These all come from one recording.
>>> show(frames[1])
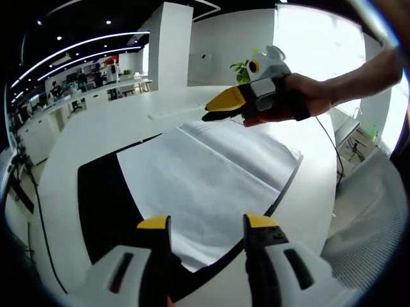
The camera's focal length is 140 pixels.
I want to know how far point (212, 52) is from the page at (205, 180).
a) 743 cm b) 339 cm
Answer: b)
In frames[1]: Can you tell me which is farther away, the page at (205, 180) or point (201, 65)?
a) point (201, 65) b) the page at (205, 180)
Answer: a)
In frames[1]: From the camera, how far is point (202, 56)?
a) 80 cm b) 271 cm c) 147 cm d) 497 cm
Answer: b)
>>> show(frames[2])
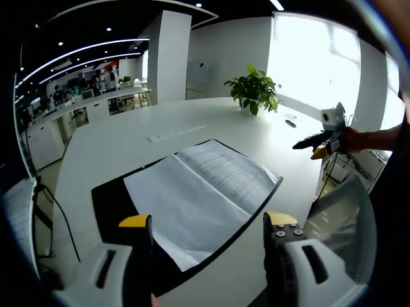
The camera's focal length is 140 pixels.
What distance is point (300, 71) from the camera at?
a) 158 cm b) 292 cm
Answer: a)
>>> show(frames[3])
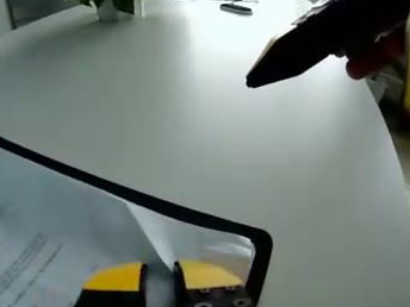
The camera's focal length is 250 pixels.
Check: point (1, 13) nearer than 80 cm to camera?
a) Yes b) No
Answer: b)
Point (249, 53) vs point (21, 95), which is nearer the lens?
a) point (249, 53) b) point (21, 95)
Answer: b)
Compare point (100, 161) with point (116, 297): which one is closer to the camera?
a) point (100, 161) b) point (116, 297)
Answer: b)
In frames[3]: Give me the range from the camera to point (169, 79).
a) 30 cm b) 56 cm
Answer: a)
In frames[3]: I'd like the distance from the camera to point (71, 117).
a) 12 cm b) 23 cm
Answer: b)
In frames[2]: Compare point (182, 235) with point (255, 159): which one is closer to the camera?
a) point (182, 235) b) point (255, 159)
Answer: a)
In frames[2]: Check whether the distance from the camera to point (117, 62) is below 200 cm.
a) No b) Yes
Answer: a)
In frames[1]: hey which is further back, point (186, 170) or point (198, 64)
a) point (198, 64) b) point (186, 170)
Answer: a)
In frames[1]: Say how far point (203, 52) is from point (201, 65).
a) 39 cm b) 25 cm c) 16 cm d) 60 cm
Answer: a)
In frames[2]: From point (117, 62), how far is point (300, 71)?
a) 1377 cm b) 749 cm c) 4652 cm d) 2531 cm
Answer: b)
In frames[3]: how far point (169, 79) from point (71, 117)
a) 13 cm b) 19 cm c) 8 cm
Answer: a)
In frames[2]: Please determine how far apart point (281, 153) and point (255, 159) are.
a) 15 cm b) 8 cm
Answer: a)
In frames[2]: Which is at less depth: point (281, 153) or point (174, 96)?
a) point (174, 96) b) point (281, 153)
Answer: b)
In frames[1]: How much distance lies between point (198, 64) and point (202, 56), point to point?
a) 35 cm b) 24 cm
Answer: b)
